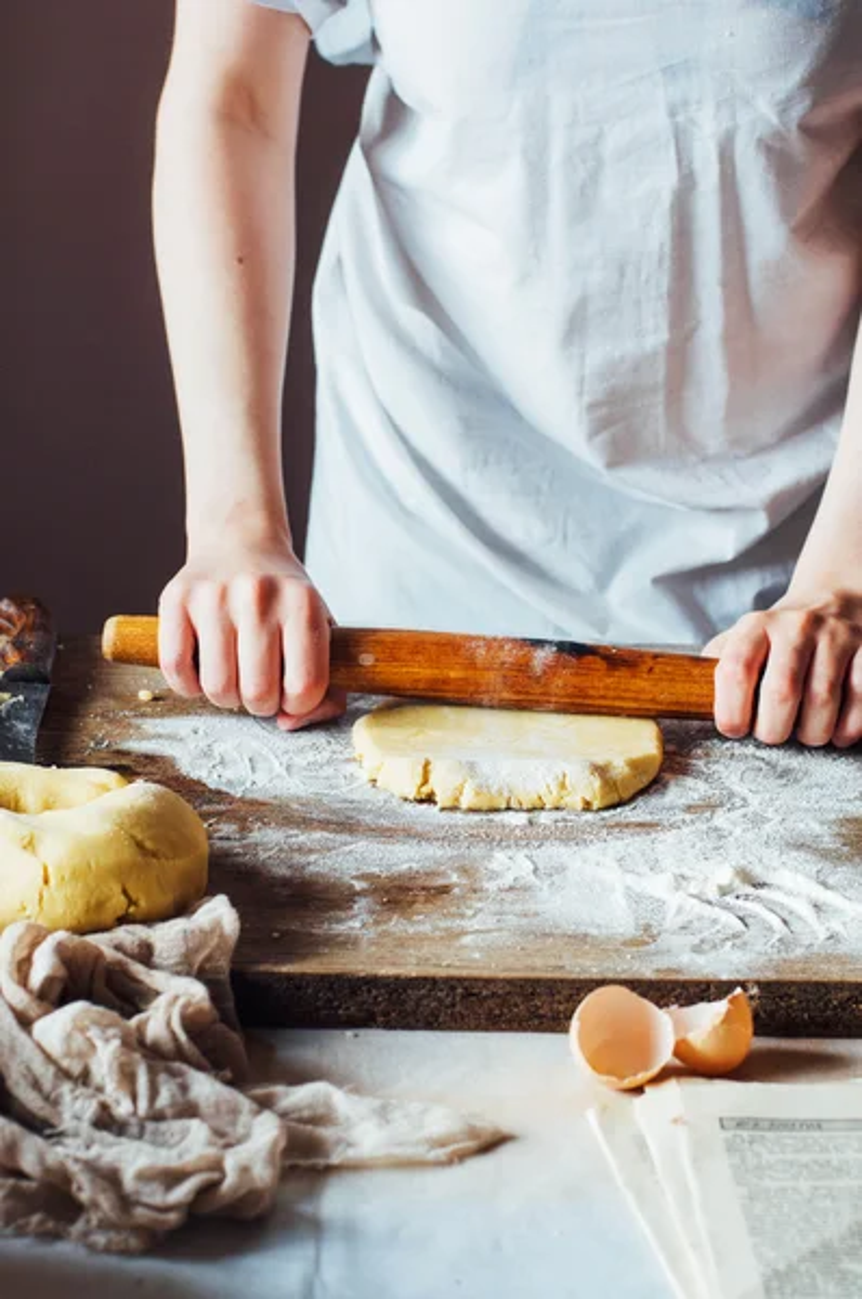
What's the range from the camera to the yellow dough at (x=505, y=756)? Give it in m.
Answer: 1.26
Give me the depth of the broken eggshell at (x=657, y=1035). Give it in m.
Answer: 1.03
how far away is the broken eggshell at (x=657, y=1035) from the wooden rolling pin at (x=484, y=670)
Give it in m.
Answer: 0.31
